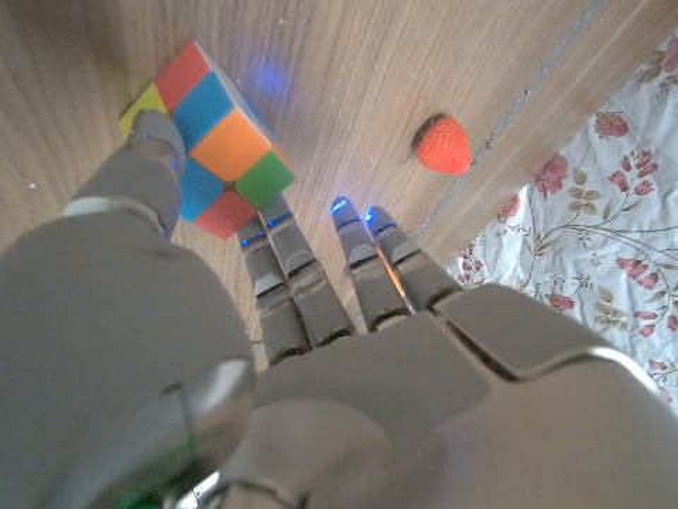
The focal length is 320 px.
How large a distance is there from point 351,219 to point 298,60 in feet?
0.276

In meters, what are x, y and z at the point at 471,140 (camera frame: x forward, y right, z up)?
(0.344, 0.141, 0.112)

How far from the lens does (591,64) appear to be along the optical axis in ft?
1.189

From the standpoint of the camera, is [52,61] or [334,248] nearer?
[52,61]

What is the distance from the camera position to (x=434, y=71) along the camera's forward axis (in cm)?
23.3

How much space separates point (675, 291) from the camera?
0.456 m

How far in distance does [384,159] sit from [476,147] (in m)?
0.146

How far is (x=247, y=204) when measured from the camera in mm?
146

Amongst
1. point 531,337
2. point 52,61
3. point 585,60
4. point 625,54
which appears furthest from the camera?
point 625,54

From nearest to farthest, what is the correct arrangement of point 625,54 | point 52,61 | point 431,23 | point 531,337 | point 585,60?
point 531,337, point 52,61, point 431,23, point 585,60, point 625,54

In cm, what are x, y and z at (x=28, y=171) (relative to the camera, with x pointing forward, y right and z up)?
(13.9, -13.9, 3.4)

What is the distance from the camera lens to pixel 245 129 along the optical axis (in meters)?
0.120

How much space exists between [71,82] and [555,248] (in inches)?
26.31

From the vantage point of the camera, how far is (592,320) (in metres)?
0.548

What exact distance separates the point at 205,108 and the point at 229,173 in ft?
0.078

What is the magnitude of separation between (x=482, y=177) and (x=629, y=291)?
0.296 m

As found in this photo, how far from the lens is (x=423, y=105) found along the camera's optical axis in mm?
255

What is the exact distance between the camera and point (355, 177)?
279mm

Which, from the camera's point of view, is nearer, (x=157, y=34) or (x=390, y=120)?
(x=157, y=34)

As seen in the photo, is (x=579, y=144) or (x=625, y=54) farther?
(x=579, y=144)

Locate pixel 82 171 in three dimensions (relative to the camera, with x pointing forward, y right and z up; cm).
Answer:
(15.1, -12.4, 3.7)

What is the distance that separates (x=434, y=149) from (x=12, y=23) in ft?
0.818

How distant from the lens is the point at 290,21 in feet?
0.504
